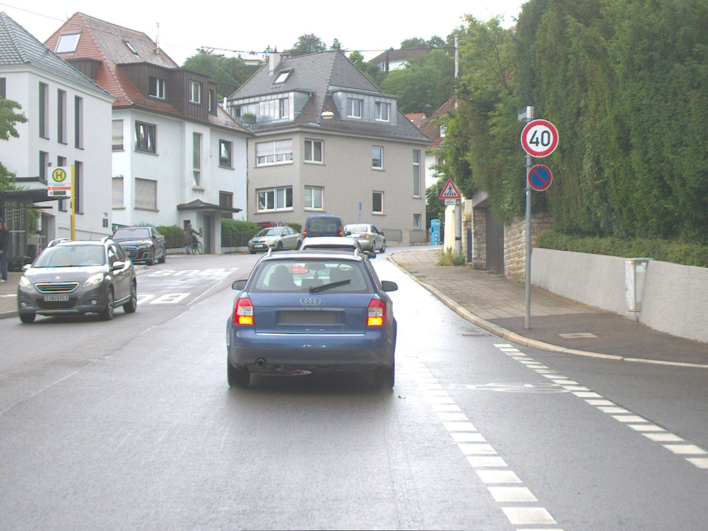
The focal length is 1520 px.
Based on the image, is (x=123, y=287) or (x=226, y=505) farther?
(x=123, y=287)

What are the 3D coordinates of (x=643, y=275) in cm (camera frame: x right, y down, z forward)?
(469, 15, 2465)

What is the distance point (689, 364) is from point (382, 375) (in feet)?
21.7

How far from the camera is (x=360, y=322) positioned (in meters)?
14.5

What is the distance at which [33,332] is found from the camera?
25529 millimetres

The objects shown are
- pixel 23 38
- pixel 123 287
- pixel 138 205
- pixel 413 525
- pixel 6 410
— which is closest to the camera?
pixel 413 525

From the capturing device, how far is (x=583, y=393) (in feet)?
52.4

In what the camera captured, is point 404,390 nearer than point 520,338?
Yes

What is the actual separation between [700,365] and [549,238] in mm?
18626

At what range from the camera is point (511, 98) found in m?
42.5

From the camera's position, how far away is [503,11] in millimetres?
40986

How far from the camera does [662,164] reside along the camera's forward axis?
25275 mm

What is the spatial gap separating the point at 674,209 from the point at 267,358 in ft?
42.6

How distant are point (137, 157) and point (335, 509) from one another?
71.8 m

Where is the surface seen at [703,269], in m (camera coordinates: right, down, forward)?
(5.12, 0.06, 22.27)

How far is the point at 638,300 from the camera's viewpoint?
84.3 ft

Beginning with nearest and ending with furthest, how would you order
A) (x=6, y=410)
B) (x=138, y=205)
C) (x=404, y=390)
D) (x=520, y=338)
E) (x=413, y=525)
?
(x=413, y=525), (x=6, y=410), (x=404, y=390), (x=520, y=338), (x=138, y=205)

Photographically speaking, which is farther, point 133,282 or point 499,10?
point 499,10

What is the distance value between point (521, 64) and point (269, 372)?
28.9m

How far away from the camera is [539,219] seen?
126ft

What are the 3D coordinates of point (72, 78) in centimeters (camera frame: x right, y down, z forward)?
(-1206, -799, 6492)

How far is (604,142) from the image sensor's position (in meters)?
29.7

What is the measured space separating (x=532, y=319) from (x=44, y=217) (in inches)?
1223
